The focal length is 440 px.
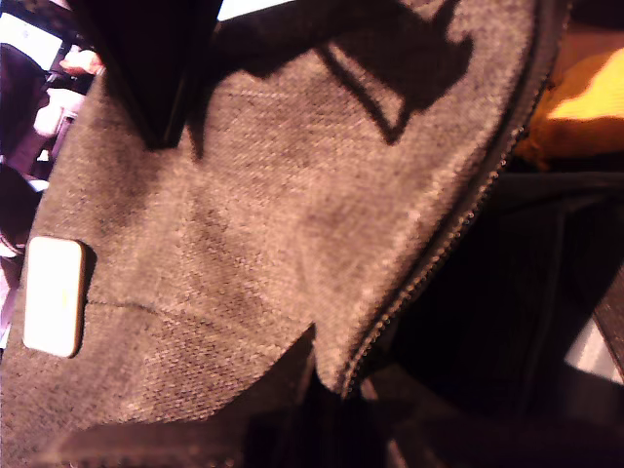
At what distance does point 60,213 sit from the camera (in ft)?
0.555

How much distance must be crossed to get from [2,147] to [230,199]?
0.419 meters

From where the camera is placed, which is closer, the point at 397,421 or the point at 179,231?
the point at 397,421

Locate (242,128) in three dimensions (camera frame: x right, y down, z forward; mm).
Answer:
(-24, -36, 141)

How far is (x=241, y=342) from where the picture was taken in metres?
0.133

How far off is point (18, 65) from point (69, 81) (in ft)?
0.153

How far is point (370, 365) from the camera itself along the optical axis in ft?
0.329

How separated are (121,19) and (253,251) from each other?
0.234ft

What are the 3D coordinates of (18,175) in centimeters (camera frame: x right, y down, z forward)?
(-30.4, -6.4, 44.8)

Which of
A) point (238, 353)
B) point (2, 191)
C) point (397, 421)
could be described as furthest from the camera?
point (2, 191)

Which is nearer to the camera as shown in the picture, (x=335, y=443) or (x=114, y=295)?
(x=335, y=443)

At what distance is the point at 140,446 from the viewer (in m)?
0.055

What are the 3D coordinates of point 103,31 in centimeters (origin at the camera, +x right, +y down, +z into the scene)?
(-5.4, -5.2, 11.1)

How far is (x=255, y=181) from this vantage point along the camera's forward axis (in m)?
0.138

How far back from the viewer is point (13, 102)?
0.439m

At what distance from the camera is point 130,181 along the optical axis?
16.3 centimetres

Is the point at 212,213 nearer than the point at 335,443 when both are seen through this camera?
No

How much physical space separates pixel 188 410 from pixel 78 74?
1.469ft

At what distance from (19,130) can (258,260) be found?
434 mm

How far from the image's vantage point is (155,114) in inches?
5.33

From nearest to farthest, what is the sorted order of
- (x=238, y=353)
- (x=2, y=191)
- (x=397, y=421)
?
(x=397, y=421) → (x=238, y=353) → (x=2, y=191)

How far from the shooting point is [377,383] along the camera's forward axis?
0.303ft

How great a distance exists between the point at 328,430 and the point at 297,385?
1.6 centimetres
